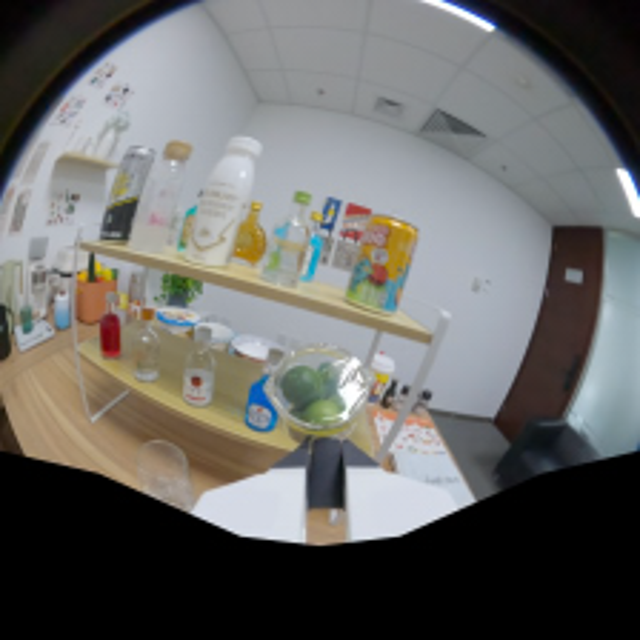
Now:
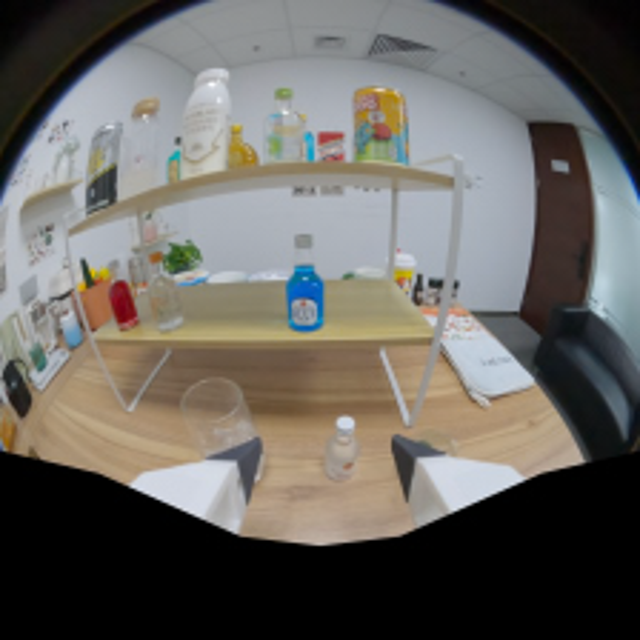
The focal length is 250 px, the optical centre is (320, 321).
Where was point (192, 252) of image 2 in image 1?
[194, 283]
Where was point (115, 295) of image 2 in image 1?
[105, 325]
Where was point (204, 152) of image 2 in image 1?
[210, 241]
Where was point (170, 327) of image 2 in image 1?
[144, 378]
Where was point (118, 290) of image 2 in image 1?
[109, 322]
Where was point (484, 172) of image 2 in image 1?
[494, 278]
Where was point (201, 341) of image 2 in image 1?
[167, 405]
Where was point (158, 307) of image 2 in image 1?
[138, 359]
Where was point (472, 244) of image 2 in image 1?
[463, 348]
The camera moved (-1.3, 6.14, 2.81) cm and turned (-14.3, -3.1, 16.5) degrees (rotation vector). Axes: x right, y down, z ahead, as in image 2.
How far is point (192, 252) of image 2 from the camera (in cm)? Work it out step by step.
Same point in image 1: (194, 283)
Lens distortion: too large to triangulate
Estimated depth ≈ 134.5 cm
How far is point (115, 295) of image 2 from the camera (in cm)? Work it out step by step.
Same point in image 1: (105, 325)
Lens distortion: too large to triangulate
Estimated depth ≈ 24.6 cm
